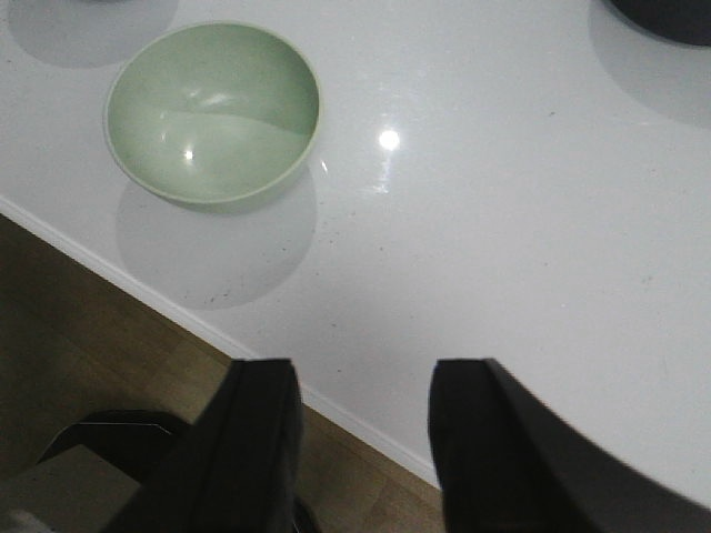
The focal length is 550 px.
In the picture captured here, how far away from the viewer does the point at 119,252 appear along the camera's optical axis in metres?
0.36

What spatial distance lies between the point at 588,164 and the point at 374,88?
0.17 metres

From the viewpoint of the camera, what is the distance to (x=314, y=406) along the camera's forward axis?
0.33m

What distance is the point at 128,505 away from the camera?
7.3cm

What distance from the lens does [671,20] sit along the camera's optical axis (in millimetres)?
417

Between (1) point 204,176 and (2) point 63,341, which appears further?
(2) point 63,341

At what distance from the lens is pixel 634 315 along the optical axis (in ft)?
1.17

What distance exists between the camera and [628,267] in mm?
367

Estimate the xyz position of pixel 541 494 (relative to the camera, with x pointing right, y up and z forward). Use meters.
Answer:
(0.026, -0.033, 0.075)

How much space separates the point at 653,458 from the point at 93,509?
0.69 metres

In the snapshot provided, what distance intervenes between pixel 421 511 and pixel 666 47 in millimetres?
873

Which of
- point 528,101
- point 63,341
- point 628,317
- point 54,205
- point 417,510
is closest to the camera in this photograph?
point 628,317

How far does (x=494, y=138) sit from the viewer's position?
0.40m

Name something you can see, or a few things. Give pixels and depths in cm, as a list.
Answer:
- green bowl [213, 110]: 39.2 cm

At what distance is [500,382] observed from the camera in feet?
0.32

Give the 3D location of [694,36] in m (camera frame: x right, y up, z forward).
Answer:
(0.263, 0.167, 0.422)

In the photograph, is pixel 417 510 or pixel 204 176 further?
pixel 417 510

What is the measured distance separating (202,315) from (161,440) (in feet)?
2.30
